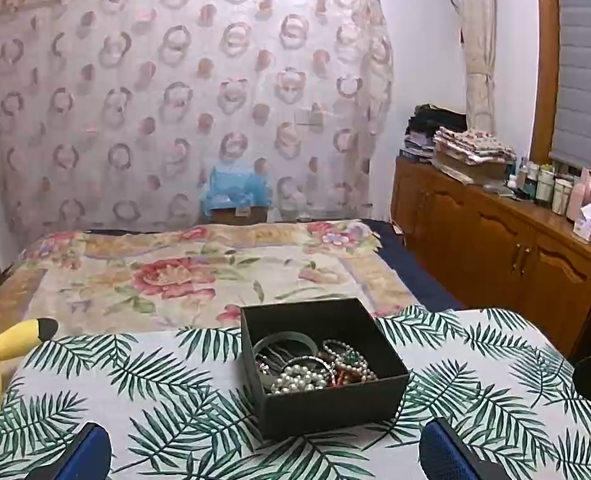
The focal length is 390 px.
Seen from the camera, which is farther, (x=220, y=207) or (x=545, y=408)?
(x=220, y=207)

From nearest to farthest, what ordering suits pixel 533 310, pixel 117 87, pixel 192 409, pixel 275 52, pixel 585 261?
pixel 192 409, pixel 585 261, pixel 533 310, pixel 117 87, pixel 275 52

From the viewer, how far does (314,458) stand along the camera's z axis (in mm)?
276

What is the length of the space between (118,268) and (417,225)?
5.358ft

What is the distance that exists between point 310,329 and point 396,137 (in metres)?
2.132

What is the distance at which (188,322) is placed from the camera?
0.919m

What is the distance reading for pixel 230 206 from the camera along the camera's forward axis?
204.5cm

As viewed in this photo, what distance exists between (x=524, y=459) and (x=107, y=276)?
1.201 m

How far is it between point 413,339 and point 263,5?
2019 millimetres

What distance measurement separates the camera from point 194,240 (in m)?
1.412

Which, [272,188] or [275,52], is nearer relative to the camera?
[275,52]

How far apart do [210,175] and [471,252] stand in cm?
142.1

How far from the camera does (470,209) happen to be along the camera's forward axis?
1700 millimetres

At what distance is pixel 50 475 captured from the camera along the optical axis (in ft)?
0.213

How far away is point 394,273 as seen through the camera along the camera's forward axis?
127.8 centimetres

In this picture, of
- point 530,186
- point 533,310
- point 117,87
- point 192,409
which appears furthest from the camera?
point 117,87

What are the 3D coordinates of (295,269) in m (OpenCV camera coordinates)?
(-0.001, 0.097, 1.242)

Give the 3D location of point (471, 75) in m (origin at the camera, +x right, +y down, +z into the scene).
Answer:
(1.015, -0.997, 1.926)

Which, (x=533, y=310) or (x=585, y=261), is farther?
(x=533, y=310)

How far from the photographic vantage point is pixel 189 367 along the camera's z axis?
0.368 m

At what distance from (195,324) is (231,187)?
129.3 centimetres

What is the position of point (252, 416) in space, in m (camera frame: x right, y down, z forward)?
(-0.038, 0.156, 0.317)

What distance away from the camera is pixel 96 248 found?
128.8 cm
